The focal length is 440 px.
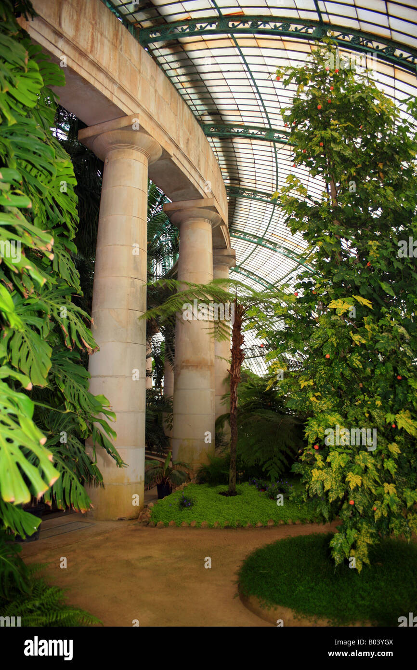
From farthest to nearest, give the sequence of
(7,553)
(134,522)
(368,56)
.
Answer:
(368,56), (134,522), (7,553)

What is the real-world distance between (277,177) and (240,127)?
491 cm

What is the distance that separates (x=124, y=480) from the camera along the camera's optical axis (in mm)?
7664

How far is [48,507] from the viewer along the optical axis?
8047 mm

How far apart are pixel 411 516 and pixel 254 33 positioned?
39.7 ft

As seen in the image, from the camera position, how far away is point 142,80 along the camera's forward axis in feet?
29.0

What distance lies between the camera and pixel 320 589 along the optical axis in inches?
154

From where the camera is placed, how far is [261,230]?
30.1 metres

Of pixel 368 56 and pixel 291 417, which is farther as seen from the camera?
pixel 368 56

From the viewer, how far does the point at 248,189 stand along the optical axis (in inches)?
925

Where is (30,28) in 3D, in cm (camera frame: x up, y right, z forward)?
(453, -264, 646)

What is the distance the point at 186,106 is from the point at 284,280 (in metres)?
25.4

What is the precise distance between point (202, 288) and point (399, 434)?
4954mm

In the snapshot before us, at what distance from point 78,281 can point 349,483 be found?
9.40 feet

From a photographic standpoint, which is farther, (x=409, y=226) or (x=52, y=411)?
(x=409, y=226)

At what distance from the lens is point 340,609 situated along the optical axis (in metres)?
3.60

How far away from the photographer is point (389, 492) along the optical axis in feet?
12.6

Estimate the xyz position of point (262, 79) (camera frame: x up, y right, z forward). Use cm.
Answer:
(818, 173, 1396)

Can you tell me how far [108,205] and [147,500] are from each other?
6253 millimetres

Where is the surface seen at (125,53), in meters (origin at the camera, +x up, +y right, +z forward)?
(5.42, -1.59, 8.39)

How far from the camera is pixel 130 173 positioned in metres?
8.56

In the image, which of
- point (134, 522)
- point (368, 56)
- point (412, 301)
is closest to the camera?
point (412, 301)
